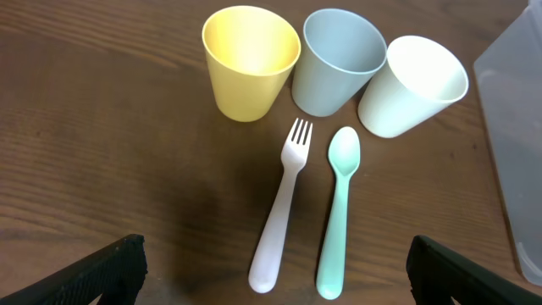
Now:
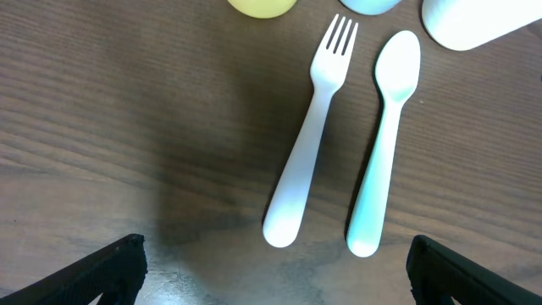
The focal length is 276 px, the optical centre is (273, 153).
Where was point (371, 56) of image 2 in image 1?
[324, 144]
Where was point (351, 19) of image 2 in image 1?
[307, 121]
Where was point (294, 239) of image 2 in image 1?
[274, 285]
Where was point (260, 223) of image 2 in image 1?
[246, 274]
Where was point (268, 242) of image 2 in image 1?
[253, 289]
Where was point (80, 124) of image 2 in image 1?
[110, 200]
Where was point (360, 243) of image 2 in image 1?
[327, 287]
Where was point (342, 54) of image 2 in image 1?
[303, 144]
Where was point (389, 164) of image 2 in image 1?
[343, 223]
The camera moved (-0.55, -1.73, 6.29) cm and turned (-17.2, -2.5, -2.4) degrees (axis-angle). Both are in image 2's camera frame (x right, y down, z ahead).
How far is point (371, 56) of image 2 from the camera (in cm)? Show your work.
Match in image 1: (324, 144)
Lens distortion: small
Without the rotation = (324, 144) rotated by (17.2, 2.5, 2.4) degrees = (342, 60)
Shift in x = 342 − 371 = -29 px
Pixels from centre = 342 − 273 = 69 px
Depth = (focal length × move right − pixels from centre × move ahead) ÷ shift = (276 × (-0.55) − 69 × 6.29) ÷ (-29) = (-151.8 − 434.01) ÷ (-29) = -585.81 ÷ (-29) = 20.2 cm
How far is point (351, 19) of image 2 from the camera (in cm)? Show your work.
Match in image 1: (307, 121)
Lens distortion: small
Without the rotation = (307, 121) rotated by (17.2, 2.5, 2.4) degrees = (326, 33)
Shift in x = 326 − 351 = -25 px
Pixels from centre = 326 − 273 = 53 px
Depth = (focal length × move right − pixels from centre × move ahead) ÷ shift = (276 × (-0.55) − 53 × 6.29) ÷ (-25) = (-151.8 − 333.37) ÷ (-25) = -485.17 ÷ (-25) = 19.4 cm
